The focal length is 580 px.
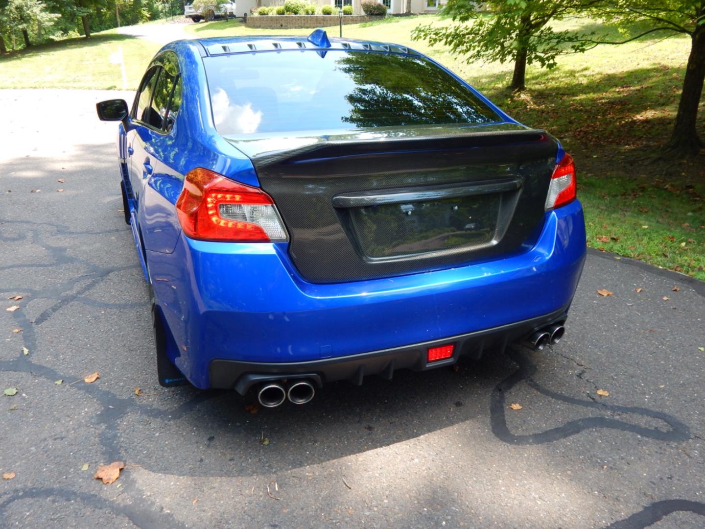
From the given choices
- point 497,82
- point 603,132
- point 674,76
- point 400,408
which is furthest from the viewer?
point 497,82

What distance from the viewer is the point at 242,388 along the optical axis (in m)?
2.37

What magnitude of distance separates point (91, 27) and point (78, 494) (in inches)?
2301

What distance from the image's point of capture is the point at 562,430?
275cm

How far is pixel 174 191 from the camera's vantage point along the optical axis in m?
2.62

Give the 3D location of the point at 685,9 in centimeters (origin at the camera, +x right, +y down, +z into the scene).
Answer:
(414, -318, 718)

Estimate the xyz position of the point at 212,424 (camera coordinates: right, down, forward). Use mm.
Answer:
(-679, 779, 2803)

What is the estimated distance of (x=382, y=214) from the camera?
238 centimetres

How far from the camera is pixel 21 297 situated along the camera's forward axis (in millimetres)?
4238

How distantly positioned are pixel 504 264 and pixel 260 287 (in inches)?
43.8

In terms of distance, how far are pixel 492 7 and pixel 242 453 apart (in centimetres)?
1010

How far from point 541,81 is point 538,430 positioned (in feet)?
46.8

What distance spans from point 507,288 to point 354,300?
28.6 inches

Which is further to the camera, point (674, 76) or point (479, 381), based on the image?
point (674, 76)

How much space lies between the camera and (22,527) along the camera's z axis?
219 cm

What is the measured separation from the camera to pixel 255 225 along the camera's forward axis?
2.23 meters

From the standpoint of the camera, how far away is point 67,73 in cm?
2167

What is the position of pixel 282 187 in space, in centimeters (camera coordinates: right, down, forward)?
(-27, -30, 223)

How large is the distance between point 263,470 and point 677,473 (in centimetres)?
178

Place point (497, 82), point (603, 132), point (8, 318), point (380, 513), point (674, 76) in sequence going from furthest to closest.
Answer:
point (497, 82) → point (674, 76) → point (603, 132) → point (8, 318) → point (380, 513)

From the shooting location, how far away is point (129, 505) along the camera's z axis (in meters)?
2.31

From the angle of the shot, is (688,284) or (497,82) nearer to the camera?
(688,284)

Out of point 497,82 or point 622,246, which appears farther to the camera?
point 497,82
